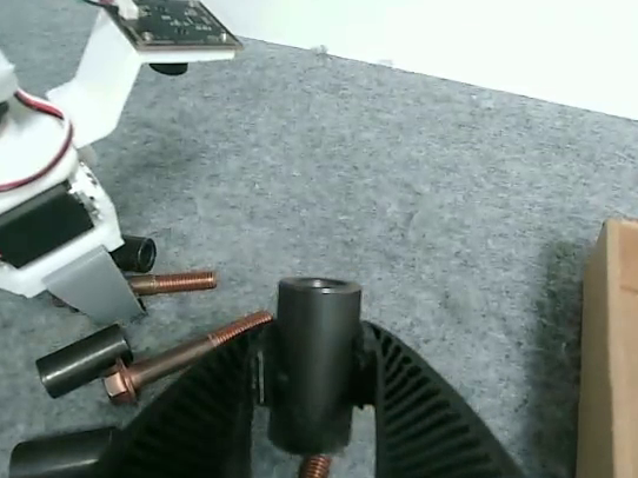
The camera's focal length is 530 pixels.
Q: Measure how much further back the spot at pixel <371, 299> is relative to the spot at pixel <288, 379>.
A: 0.137 meters
Q: What's the camera's distance to the spot at pixel <78, 376>?
A: 0.218 meters
Q: In three-dimensional space, how far apart are the spot at pixel <78, 376> and the spot at pixel <446, 11>?
A: 0.351 meters
Q: Give the 3D distance separating the spot at pixel <66, 373> and the spot at pixel <111, 418>.
A: 0.025 meters
